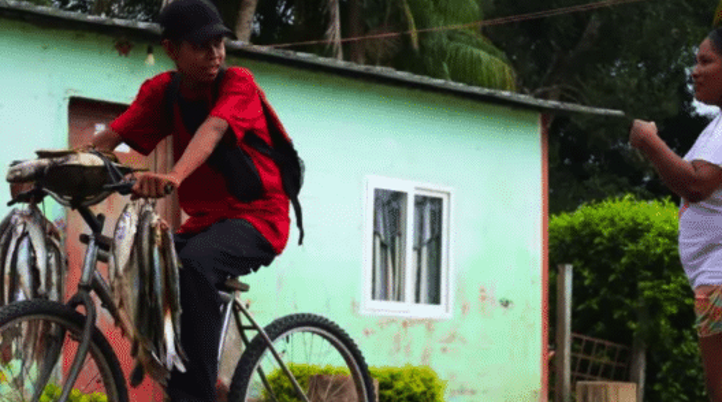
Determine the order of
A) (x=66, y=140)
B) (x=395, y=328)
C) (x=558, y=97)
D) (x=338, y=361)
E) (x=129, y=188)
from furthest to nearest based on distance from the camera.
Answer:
(x=558, y=97)
(x=395, y=328)
(x=66, y=140)
(x=338, y=361)
(x=129, y=188)

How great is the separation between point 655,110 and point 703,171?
3022 centimetres

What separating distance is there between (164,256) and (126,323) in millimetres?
263

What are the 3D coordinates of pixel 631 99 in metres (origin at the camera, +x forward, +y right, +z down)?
(35.50, 5.66, -2.14)

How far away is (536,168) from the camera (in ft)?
58.8

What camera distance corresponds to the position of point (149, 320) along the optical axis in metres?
5.56

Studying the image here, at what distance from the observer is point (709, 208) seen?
6.03m

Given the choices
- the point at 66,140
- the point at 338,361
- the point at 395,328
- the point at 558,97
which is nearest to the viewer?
the point at 338,361

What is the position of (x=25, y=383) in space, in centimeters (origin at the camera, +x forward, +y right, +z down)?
(527, -105, 57)

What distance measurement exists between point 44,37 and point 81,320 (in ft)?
27.9

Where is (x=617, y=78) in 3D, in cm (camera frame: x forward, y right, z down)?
(3584, 542, -259)

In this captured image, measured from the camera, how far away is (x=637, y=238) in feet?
59.6

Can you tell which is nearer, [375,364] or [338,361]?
[338,361]

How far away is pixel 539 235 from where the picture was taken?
17.8 metres

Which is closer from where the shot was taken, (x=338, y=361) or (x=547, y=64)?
(x=338, y=361)

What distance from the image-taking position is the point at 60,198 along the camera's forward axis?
5.47m

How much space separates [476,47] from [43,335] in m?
26.3

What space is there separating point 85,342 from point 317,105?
1036 centimetres

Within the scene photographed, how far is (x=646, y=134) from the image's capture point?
18.7ft

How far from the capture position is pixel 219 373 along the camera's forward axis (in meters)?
5.99

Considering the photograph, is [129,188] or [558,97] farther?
[558,97]

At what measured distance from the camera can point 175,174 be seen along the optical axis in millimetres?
5501

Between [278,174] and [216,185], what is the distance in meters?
0.24
